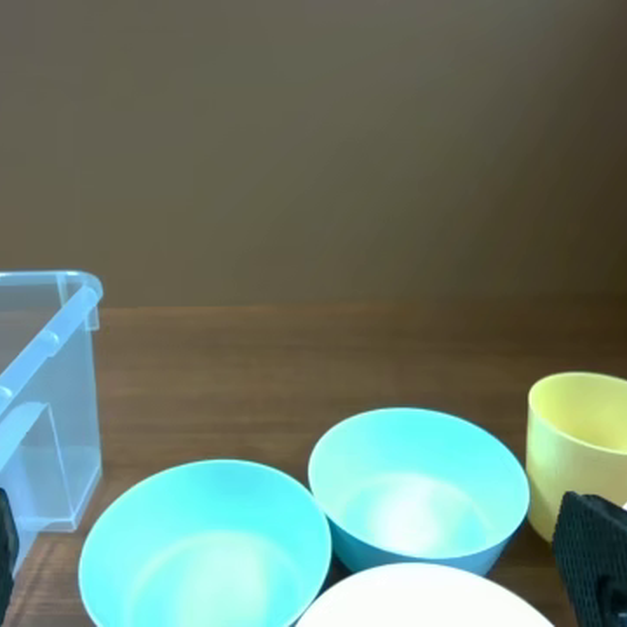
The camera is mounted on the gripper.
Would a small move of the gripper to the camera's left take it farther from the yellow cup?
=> yes
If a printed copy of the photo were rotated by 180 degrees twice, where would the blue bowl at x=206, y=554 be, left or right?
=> left
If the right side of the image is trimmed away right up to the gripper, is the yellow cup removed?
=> yes
